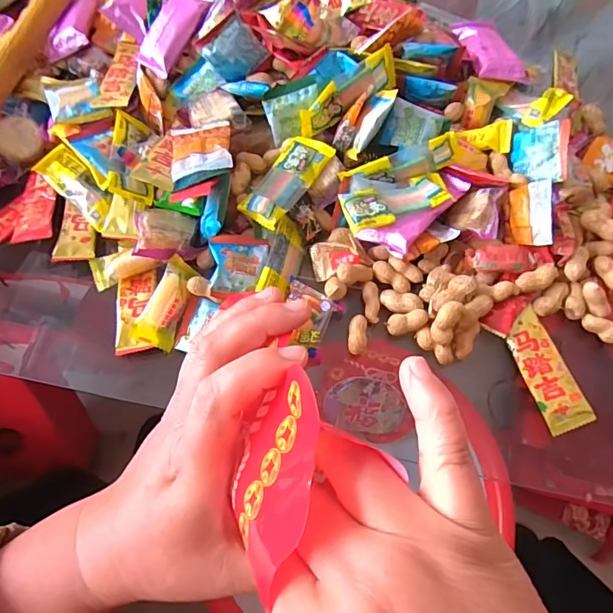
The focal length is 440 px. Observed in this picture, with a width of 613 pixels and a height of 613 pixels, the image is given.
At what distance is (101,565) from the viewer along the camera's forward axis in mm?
209

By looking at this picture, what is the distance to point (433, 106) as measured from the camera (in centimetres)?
40.0

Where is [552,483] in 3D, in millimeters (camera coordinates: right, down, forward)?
(400, 288, 714)

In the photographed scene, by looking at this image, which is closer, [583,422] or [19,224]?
[583,422]

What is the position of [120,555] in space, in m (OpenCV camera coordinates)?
(-0.087, 0.117, 0.207)

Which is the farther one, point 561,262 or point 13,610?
point 561,262

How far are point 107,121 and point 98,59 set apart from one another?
0.282ft

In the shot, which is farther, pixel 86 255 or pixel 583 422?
pixel 86 255

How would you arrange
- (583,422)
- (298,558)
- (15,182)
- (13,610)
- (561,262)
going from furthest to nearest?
1. (15,182)
2. (561,262)
3. (583,422)
4. (13,610)
5. (298,558)

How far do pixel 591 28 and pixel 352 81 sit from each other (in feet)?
2.17

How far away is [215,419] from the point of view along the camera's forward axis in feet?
0.59

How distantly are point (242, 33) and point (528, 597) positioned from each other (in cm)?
42.5

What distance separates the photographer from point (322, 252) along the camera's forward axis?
374mm

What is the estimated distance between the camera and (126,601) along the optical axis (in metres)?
0.21

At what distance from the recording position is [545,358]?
34.4 centimetres

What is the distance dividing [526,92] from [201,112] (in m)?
0.29

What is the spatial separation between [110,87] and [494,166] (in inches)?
13.72

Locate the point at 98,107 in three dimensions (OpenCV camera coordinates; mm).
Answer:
(-185, -177, 391)

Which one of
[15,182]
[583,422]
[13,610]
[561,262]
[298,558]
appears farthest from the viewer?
[15,182]

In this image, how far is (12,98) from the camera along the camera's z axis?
41.2 centimetres

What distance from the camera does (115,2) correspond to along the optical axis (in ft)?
1.37

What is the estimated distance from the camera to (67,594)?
0.683 ft

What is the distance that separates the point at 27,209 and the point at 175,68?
0.609ft
